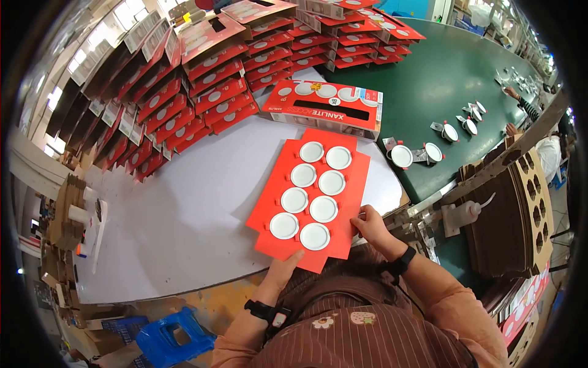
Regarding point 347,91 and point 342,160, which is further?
point 347,91

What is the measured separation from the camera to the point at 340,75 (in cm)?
70.1

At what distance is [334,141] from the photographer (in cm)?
54.7

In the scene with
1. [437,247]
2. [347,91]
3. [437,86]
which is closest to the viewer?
[437,247]

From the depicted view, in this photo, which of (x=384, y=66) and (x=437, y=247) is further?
(x=384, y=66)

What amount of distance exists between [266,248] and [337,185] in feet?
0.803

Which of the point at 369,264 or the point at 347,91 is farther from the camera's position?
the point at 347,91

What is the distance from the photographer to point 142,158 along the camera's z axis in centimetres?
47.9

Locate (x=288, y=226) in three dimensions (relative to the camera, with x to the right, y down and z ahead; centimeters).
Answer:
(-1.6, 9.1, 46.0)

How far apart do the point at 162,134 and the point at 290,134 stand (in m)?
0.453

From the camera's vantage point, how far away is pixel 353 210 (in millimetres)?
473

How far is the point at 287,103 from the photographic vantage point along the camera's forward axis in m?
0.585

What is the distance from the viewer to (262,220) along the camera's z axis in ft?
1.538

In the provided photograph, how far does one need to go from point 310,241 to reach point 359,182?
208 millimetres

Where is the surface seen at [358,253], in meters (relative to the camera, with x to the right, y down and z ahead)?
(0.178, 0.178, 0.488)

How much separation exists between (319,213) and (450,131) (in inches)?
23.24

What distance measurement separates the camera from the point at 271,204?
1.633 ft

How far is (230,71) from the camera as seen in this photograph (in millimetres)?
443

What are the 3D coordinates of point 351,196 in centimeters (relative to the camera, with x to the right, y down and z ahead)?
(14.9, 1.7, 48.6)

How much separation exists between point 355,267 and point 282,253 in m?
0.218

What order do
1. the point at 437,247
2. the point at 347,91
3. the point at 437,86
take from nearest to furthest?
the point at 437,247 < the point at 347,91 < the point at 437,86

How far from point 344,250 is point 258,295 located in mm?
226

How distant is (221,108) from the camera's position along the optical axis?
0.555m
